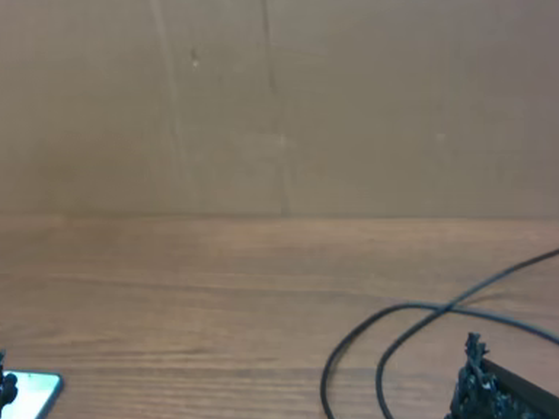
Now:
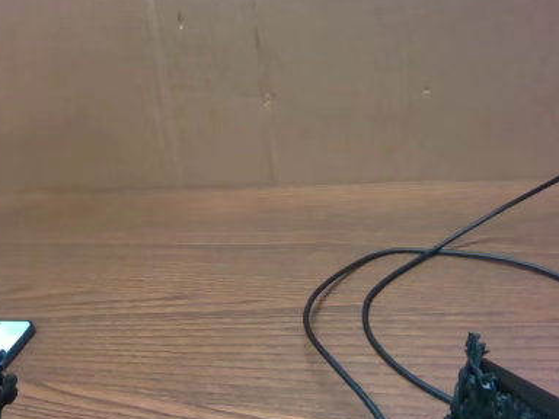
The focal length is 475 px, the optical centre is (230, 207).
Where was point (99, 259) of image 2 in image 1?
[120, 301]
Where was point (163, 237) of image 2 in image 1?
[181, 277]
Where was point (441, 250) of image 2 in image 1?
[454, 308]
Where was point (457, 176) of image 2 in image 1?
[469, 216]
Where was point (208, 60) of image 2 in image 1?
[223, 97]
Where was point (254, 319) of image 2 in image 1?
[272, 380]
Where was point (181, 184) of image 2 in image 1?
[195, 212]
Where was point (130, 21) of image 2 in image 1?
[144, 57]
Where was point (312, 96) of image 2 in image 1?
[326, 136]
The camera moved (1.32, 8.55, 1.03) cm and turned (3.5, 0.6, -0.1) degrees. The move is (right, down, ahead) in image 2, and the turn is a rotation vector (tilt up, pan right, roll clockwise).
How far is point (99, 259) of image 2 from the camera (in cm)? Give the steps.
Same point in image 1: (120, 301)
Lens distortion: small
Without the rotation = (120, 301) rotated by (-3.5, -0.6, 0.1) degrees = (113, 332)
Shift in y = 332 − 259 = 73 px
Pixels from centre = 332 − 207 = 125 px
Depth = (focal length × move down − pixels from centre × move ahead) ÷ shift = (475 × 8.55 − 125 × 1.03) ÷ 73 = (4061.25 − 128.75) ÷ 73 = 3932.5 ÷ 73 = 53.9 cm
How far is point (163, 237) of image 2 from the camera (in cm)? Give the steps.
Same point in image 1: (181, 277)
Lens distortion: small
Without the rotation = (181, 277) rotated by (-3.5, -0.6, 0.1) degrees = (175, 307)
Shift in y = 307 − 237 = 70 px
Pixels from centre = 307 − 207 = 100 px
Depth = (focal length × move down − pixels from centre × move ahead) ÷ shift = (475 × 8.55 − 100 × 1.03) ÷ 70 = (4061.25 − 103) ÷ 70 = 3958.25 ÷ 70 = 56.5 cm
